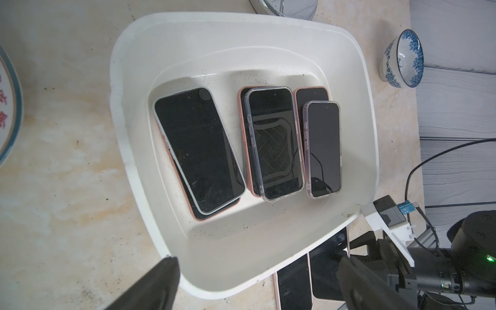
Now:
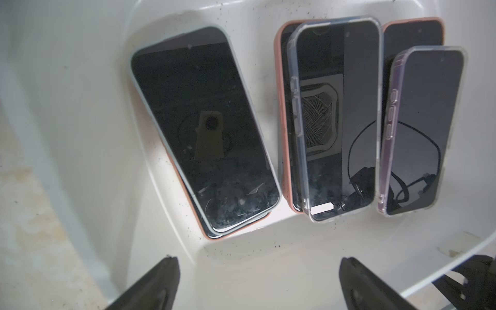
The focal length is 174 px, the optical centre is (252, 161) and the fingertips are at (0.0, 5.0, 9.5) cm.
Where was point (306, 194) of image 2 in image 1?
[261, 182]
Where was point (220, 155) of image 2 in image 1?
[206, 160]
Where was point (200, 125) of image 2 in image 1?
[194, 141]
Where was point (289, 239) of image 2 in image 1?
[253, 221]
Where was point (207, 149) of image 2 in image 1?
[198, 155]
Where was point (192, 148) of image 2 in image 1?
[188, 155]
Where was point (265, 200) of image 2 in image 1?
[236, 190]
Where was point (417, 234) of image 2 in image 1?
[332, 209]
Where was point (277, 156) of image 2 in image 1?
[242, 162]
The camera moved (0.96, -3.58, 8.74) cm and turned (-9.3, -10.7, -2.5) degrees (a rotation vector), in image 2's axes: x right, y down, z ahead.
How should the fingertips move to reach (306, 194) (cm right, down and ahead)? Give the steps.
Match in image 1: (261, 182)
Lens distortion: small
Corrected for the turn = (261, 182) rotated by (9.3, 10.7, 2.5) degrees = (294, 155)
Parallax in y = 155 - 194 = -39 px
Pixels from centre = 155 - 161 = -6 px
Depth = (focal length × move down - pixels from centre × move ahead) / parallax = (174 × (-3.58) - (-6) × 8.74) / (-39) = (-622.92 - (-52.44)) / (-39) = -570.48 / (-39) = 14.6 cm
Right of the camera ≈ 4.5 cm
Down from the camera ≈ 2.5 cm
Offset = (right, down, depth) - fingertips = (4.5, 2.5, 14.6) - (0.0, 5.0, 9.5) = (4.5, -2.5, 5.1) cm
Would closing now pinch that exact spot? no
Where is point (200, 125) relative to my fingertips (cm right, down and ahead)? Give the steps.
Match in image 1: (194, 141)
Lens distortion: small
Corrected for the turn = (194, 141) rotated by (9.3, 10.7, 2.5) degrees = (229, 111)
Parallax in x = 229 - 200 = 29 px
Pixels from centre = 229 - 252 = -23 px
Depth = (focal length × move right - pixels from centre × move ahead) / parallax = (174 × 0.96 - (-23) × 8.74) / 29 = (167.04 - (-201.02)) / 29 = 368.06 / 29 = 12.7 cm
Right of the camera ≈ -3.9 cm
Down from the camera ≈ -2.5 cm
Offset = (right, down, depth) - fingertips = (-3.9, -2.5, 12.7) - (0.0, 5.0, 9.5) = (-3.9, -7.5, 3.2) cm
Would closing now pinch that exact spot? no
